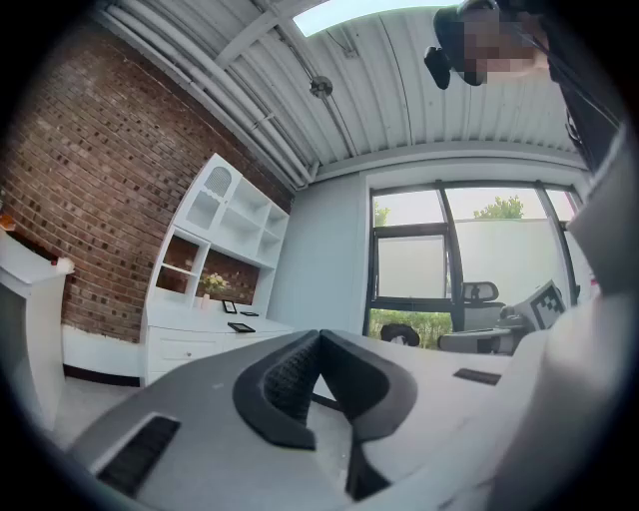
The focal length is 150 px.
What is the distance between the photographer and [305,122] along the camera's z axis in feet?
4.74

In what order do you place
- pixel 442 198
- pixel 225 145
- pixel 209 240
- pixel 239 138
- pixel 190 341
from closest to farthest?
1. pixel 190 341
2. pixel 209 240
3. pixel 225 145
4. pixel 239 138
5. pixel 442 198

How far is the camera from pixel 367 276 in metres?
1.58

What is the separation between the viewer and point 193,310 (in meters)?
0.81

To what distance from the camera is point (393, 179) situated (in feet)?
5.58

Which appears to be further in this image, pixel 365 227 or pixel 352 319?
pixel 365 227

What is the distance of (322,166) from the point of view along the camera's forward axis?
80.09 inches

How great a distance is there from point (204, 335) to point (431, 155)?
8.320 feet

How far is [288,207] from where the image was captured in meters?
2.15

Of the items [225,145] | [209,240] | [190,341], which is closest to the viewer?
[190,341]

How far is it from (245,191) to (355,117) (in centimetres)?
146.4

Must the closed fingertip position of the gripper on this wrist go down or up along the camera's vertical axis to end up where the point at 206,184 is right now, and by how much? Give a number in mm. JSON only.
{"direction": "up", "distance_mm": 549}

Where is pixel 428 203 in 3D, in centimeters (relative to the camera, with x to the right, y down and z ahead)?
(137.8, -63.1, 158.3)

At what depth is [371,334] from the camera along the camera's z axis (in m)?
1.41

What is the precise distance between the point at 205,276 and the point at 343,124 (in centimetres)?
213.7

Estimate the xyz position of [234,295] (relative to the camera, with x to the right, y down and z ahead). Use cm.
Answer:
(-84.9, 42.9, 137.9)

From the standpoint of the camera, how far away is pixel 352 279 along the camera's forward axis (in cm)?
138.7

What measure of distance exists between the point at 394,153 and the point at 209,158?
203.3cm

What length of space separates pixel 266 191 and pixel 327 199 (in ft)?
2.63

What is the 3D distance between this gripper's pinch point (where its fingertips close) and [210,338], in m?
0.82

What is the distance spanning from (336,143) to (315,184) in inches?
26.41

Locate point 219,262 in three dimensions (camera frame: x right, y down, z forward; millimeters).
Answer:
(-923, 88, 1257)

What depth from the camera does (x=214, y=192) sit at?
3.051 ft

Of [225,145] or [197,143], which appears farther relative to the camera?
[225,145]

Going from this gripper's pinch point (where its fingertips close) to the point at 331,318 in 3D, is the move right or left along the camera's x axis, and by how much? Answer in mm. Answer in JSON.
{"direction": "right", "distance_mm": 120}

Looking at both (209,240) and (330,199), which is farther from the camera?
(330,199)

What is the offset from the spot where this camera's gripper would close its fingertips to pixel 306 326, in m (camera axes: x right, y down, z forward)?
(-0.132, 0.689, 1.321)
